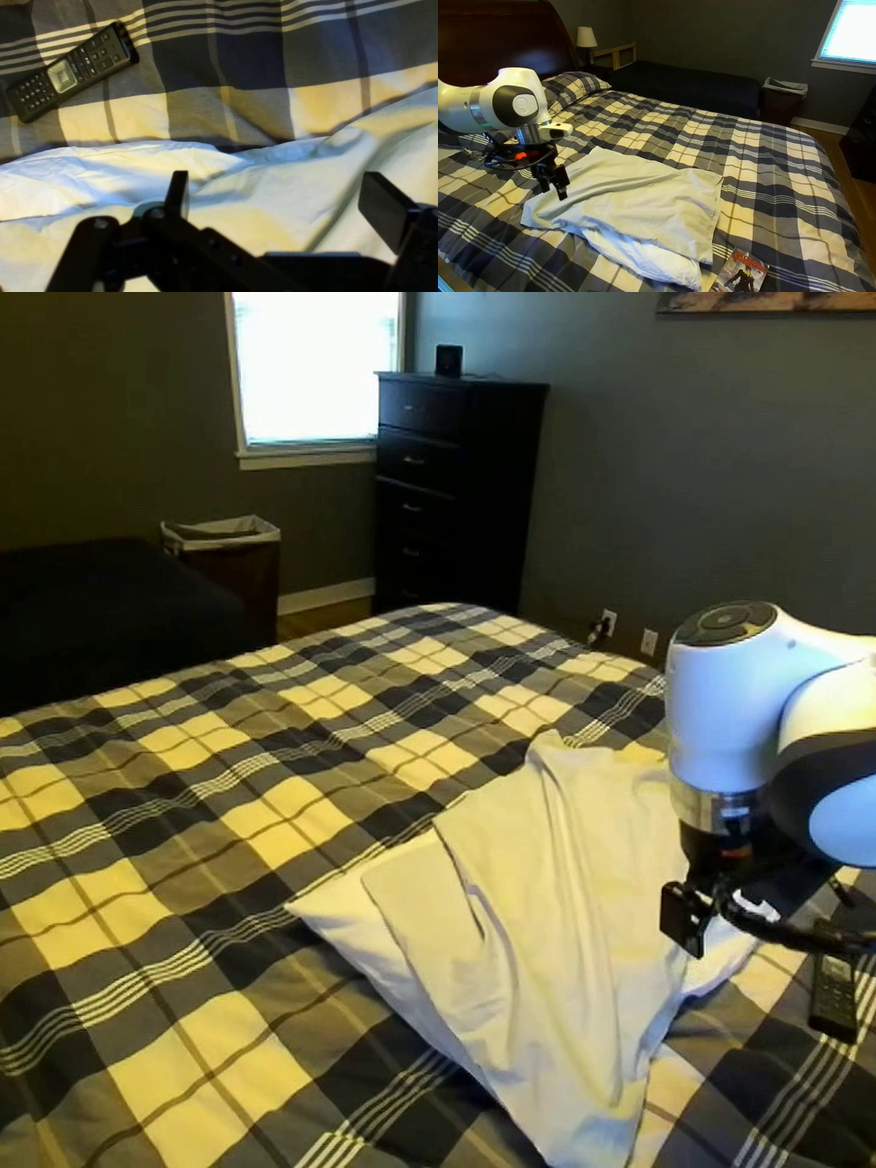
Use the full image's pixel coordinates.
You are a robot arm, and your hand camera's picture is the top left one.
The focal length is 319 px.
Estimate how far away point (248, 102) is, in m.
0.352
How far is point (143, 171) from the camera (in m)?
0.378
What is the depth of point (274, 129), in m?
0.352
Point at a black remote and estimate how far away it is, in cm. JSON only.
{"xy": [74, 73], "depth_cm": 38.9}
